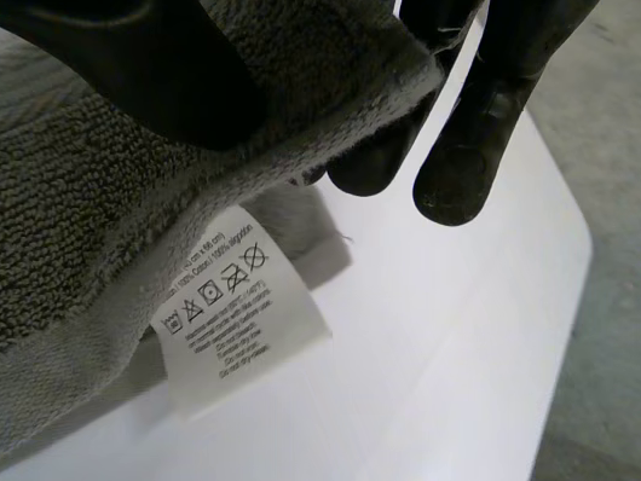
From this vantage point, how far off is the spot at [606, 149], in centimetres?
58.9cm
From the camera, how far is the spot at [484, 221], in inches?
18.5in
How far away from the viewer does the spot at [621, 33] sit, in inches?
20.9in
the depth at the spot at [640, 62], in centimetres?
53.4cm
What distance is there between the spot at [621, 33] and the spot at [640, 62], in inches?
1.5in
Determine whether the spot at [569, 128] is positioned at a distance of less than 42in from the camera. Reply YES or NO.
YES
